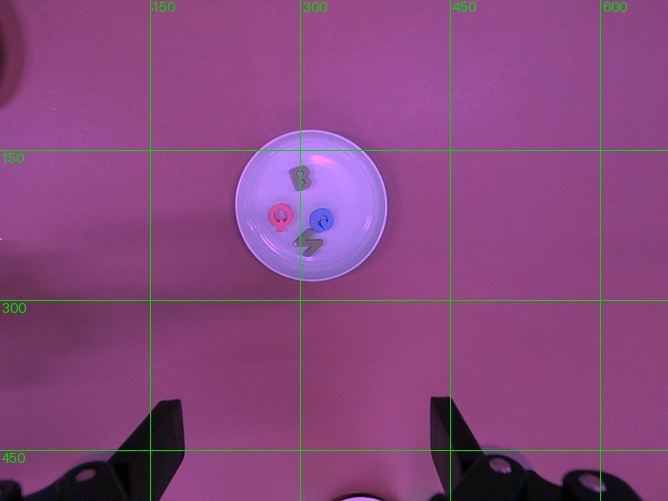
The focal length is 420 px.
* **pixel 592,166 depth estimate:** 21.9 inches
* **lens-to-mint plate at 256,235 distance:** 22.4 inches
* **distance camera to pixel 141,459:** 4.6 inches
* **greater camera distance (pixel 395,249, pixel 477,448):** pixel 395,249
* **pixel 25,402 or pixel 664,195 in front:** pixel 664,195
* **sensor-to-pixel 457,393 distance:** 25.0 inches
